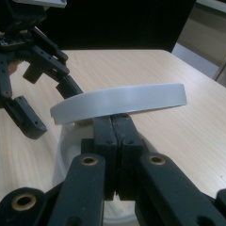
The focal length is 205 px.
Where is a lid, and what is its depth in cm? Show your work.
Position in the image: (122, 101)
Endpoints: (115, 88), (119, 113)
Size in the image = √((119 − 115)² + (113 − 88)²) = 25 px
Physical size ≈ 1.2 cm
Depth = focal length × physical size ÷ size in the image = 205 × 1.2 ÷ 25 = 9.8 cm
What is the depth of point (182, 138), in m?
0.333
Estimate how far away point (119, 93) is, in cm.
9.4
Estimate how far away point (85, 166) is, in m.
0.067
